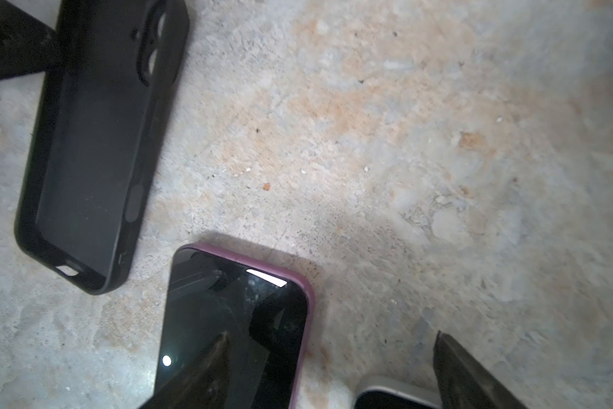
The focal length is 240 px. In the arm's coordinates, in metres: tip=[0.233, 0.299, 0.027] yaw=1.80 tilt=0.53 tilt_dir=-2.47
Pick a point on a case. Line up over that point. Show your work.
Case: pixel (99, 141)
Where the gripper would land: (332, 332)
Error right in the picture ≈ -0.130 m
Error up in the picture ≈ 0.088 m
Picture right, in the arm's axes = (cos(yaw), sin(yaw)) = (cos(1.80), sin(1.80)) = (-0.227, 0.974)
Picture up, in the arm's axes = (-sin(yaw), cos(yaw)) = (-0.974, -0.227)
Move = error right * picture right + error up * picture up = -0.130 * (-0.227, 0.974) + 0.088 * (-0.974, -0.227) = (-0.056, -0.147) m
Target = tip + move = (0.233, 0.299) + (-0.056, -0.147) = (0.177, 0.152) m
Length of the move = sqrt((-0.056)^2 + (-0.147)^2) = 0.157 m
Lined up already (within 0.02 m)? 0.157 >= 0.02, so no
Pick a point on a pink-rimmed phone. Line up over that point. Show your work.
Pink-rimmed phone: pixel (236, 326)
Where the gripper would land: (332, 332)
Error right in the picture ≈ -0.042 m
Error up in the picture ≈ 0.002 m
Picture right, in the arm's axes = (cos(yaw), sin(yaw)) = (cos(1.80), sin(1.80)) = (-0.227, 0.974)
Picture up, in the arm's axes = (-sin(yaw), cos(yaw)) = (-0.974, -0.227)
Move = error right * picture right + error up * picture up = -0.042 * (-0.227, 0.974) + 0.002 * (-0.974, -0.227) = (0.008, -0.041) m
Target = tip + move = (0.233, 0.299) + (0.008, -0.041) = (0.241, 0.258) m
Length of the move = sqrt(0.008^2 + (-0.041)^2) = 0.042 m
Lined up already (within 0.02 m)? 0.042 >= 0.02, so no
